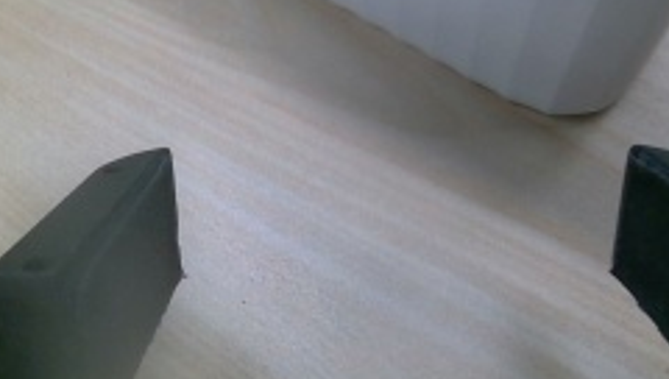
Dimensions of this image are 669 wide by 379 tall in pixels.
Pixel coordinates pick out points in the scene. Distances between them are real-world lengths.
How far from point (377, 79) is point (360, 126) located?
0.052 feet

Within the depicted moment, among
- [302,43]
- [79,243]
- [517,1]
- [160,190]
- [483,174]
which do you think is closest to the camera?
[79,243]

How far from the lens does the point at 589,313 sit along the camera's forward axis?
5.17 inches

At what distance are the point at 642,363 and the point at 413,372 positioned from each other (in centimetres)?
4.7

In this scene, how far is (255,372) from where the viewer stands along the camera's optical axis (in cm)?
12.9

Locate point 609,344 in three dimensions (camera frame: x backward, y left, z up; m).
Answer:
(-0.128, -0.058, -0.032)

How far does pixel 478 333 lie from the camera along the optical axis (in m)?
0.130

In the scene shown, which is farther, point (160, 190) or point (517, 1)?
point (517, 1)

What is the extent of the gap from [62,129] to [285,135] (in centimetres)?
5.9

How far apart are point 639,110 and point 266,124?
9.7 centimetres

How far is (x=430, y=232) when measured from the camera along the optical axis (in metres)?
0.142

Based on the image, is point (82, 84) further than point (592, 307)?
Yes

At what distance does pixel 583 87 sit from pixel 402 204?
0.164 ft

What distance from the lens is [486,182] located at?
0.147 m

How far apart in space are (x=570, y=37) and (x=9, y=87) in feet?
0.476

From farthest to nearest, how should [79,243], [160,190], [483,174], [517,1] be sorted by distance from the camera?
[483,174] > [517,1] > [160,190] > [79,243]

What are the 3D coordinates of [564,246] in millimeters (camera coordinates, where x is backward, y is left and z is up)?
(-139, -53, -13)

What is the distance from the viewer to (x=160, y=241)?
0.302ft

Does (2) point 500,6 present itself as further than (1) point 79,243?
Yes

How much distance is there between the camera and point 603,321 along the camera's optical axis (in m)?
0.130

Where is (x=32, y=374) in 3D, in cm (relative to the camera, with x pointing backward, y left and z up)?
(-6.7, 3.3, -2.0)

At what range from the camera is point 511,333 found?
5.12 inches

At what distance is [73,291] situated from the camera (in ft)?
0.218
